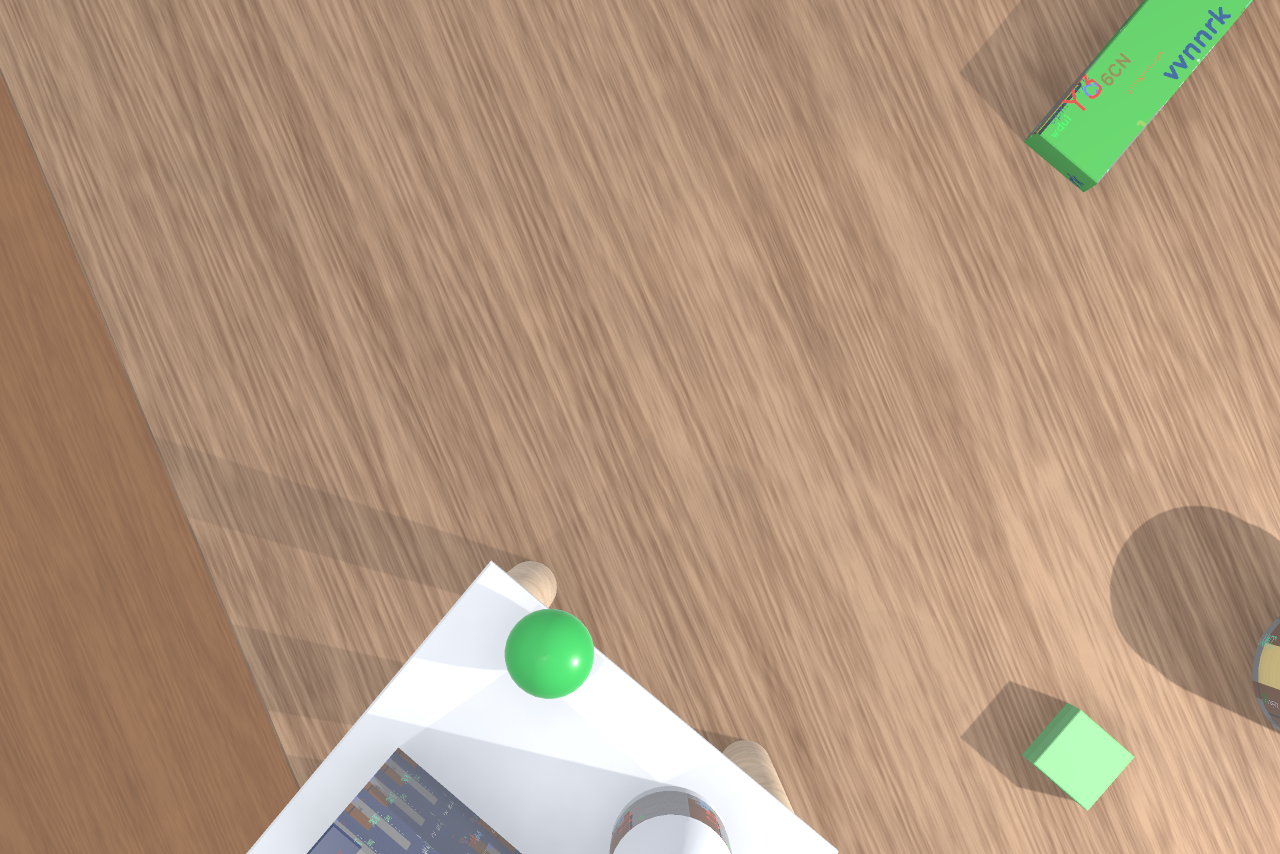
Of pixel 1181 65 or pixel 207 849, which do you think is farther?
pixel 207 849

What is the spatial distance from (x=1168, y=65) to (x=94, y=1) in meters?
0.593

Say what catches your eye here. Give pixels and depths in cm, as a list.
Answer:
- block [1078,756]: 122.5 cm

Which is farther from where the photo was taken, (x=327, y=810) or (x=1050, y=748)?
(x=1050, y=748)

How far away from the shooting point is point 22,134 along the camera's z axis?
2119mm

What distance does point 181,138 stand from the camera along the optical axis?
4.165 ft

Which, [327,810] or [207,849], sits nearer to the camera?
[327,810]

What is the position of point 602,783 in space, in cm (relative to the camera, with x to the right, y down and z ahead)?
(-1.6, 15.2, 97.2)

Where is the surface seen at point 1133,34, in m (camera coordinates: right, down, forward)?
(0.267, -0.212, 1.230)

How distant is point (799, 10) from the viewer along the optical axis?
50.03 inches

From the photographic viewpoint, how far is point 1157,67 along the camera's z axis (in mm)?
1229

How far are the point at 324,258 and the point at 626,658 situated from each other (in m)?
0.279

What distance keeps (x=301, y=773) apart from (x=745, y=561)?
27.3 cm

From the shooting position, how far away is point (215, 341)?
126.7cm

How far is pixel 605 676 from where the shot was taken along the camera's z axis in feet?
3.190

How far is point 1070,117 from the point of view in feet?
4.032

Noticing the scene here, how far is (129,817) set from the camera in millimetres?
2108

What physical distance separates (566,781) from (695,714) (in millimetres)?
299
